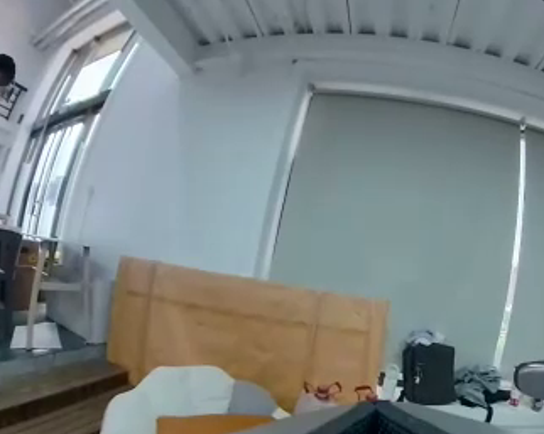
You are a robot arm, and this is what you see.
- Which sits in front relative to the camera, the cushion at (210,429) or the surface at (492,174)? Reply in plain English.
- Of the surface at (492,174) and the cushion at (210,429), the one nearer the lens is the cushion at (210,429).
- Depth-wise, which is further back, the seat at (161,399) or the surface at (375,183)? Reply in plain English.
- Depth comparison of the seat at (161,399) and the surface at (375,183): the farther is the surface at (375,183).
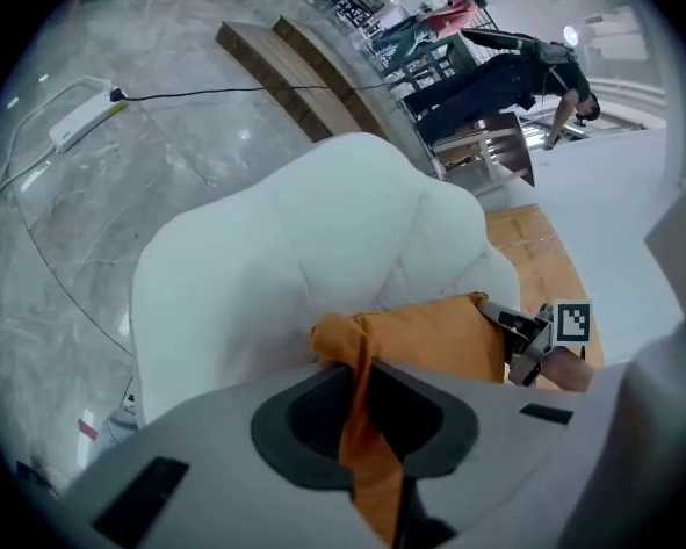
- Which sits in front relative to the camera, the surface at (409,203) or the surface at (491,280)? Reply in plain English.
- Of the surface at (491,280) and the surface at (409,203), the one nearer the lens is the surface at (409,203).
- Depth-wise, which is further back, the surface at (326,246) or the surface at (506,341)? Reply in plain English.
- Depth comparison of the surface at (326,246) and the surface at (506,341): the farther is the surface at (506,341).
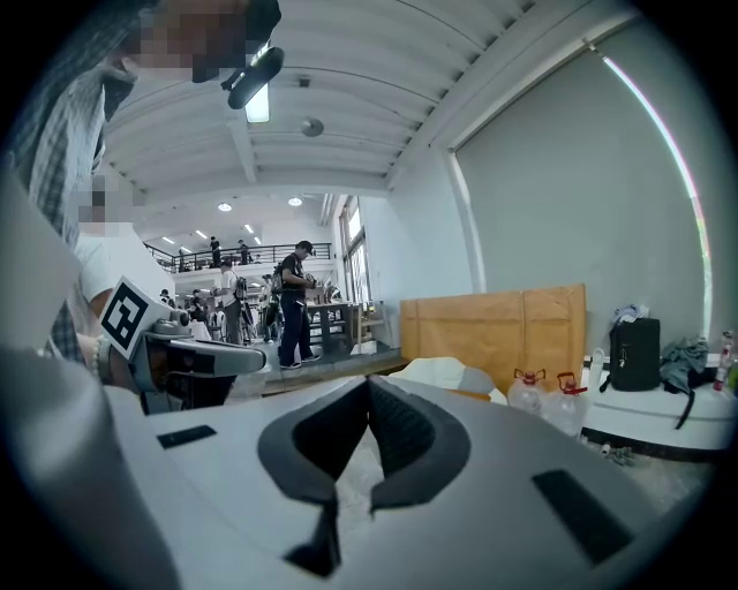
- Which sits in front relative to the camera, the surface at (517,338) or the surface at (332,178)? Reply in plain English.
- Of the surface at (332,178) and the surface at (517,338), the one nearer the lens is the surface at (517,338).
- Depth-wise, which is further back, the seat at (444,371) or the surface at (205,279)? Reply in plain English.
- Depth comparison of the seat at (444,371) and the surface at (205,279): the farther is the surface at (205,279).
